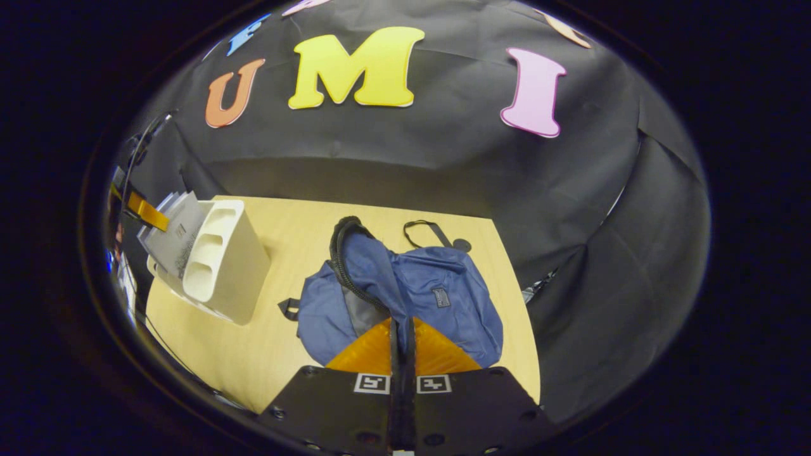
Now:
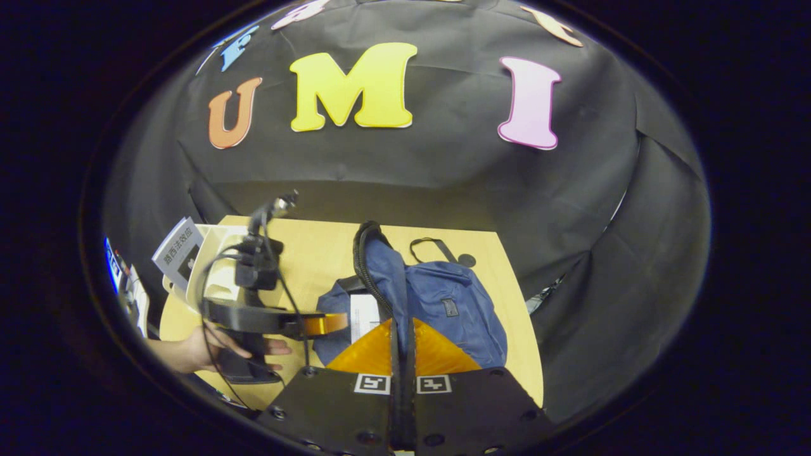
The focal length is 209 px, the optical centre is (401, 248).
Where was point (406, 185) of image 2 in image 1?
[402, 165]
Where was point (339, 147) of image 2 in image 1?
[335, 124]
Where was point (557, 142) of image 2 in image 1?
[560, 131]
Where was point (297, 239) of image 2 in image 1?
[286, 218]
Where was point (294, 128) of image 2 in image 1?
[291, 105]
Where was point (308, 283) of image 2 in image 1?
[295, 263]
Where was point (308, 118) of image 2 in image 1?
[307, 96]
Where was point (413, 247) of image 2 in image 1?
[407, 229]
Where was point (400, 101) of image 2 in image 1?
[403, 81]
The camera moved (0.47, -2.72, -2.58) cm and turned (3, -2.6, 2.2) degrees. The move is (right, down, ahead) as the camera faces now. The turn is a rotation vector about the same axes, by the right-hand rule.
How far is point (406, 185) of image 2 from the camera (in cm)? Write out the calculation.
In image 1: (402, 165)
Lens distortion: too large to triangulate
Estimated depth ≈ 58.0 cm
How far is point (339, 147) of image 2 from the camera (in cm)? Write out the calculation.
In image 1: (335, 124)
Lens distortion: too large to triangulate
Estimated depth ≈ 51.1 cm
